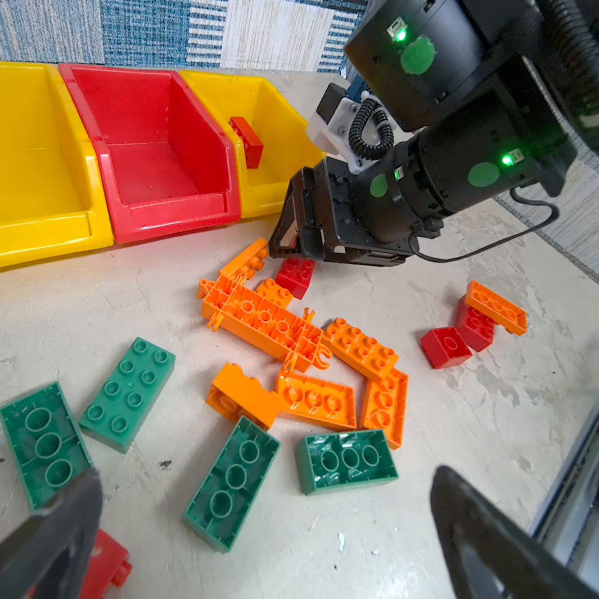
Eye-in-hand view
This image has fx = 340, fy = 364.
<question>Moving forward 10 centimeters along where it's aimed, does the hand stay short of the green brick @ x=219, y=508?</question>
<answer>no</answer>
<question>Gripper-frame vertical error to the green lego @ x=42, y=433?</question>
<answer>6.8 centimeters down</answer>
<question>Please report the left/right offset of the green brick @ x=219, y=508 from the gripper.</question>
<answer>2.5 centimeters to the left</answer>
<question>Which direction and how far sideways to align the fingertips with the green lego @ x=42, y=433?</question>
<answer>12.6 centimeters to the left</answer>
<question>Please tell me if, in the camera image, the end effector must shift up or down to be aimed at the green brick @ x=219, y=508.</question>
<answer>down</answer>
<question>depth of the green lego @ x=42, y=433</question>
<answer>about 19.2 centimeters</answer>
